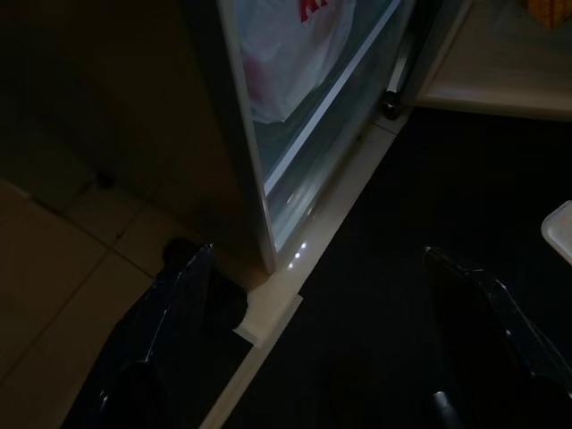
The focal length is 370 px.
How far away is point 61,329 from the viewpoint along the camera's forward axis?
2.206 feet

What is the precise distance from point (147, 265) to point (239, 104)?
561mm

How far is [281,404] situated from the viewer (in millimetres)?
622

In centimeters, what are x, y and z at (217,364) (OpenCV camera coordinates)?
(-12.9, 26.8, 64.4)

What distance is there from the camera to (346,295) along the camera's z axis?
691mm

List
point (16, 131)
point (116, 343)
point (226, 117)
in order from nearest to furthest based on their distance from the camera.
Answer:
1. point (116, 343)
2. point (226, 117)
3. point (16, 131)

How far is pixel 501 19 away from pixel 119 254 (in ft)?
2.559

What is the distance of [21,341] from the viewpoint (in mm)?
667

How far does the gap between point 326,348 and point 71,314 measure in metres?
0.482

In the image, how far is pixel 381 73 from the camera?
0.749m

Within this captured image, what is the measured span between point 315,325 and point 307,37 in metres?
0.479

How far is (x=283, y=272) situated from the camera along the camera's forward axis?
70.6 cm

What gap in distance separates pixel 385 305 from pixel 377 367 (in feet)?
0.368

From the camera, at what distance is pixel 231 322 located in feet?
2.182

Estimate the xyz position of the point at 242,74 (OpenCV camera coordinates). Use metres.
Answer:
(-0.029, -0.086, 0.223)

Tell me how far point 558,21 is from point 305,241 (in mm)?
521

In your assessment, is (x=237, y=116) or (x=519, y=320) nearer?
(x=519, y=320)

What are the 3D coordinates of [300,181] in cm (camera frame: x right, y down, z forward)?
(1.9, -5.6, 64.2)

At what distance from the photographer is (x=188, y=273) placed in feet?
0.292

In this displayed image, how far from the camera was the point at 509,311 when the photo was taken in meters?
0.074

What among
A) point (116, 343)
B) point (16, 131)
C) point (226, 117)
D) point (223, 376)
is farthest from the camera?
point (16, 131)

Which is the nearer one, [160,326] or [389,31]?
[160,326]

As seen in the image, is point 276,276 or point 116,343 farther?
point 276,276
